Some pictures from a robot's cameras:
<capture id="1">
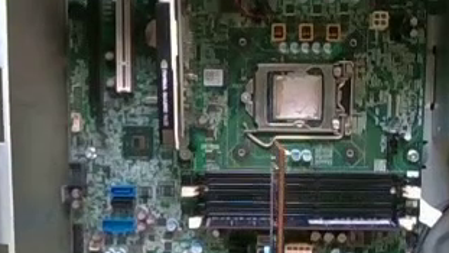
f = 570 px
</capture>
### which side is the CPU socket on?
right

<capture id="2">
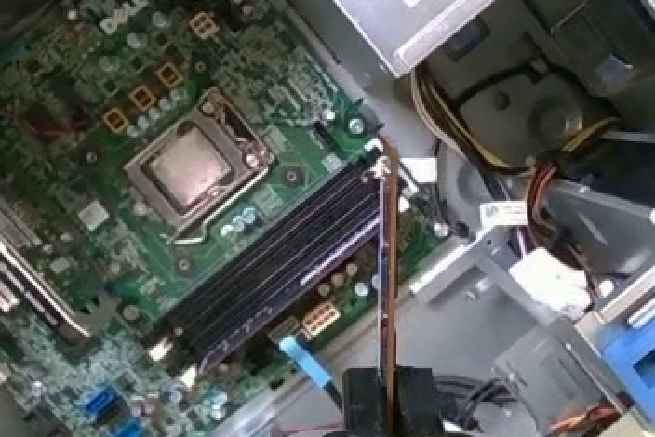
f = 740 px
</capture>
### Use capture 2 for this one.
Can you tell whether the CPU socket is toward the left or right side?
left

